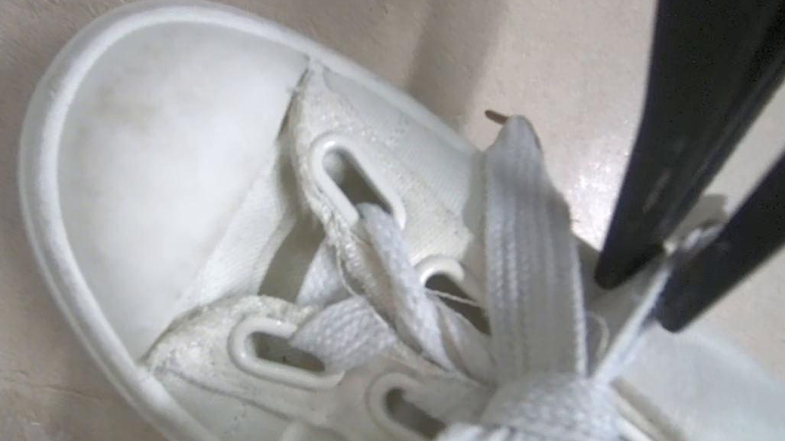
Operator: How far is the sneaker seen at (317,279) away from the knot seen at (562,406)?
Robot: Roughly 2.0 inches.
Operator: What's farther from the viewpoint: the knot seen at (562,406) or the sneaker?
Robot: The sneaker.
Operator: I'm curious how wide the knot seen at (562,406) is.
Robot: Roughly 0.4 inches.
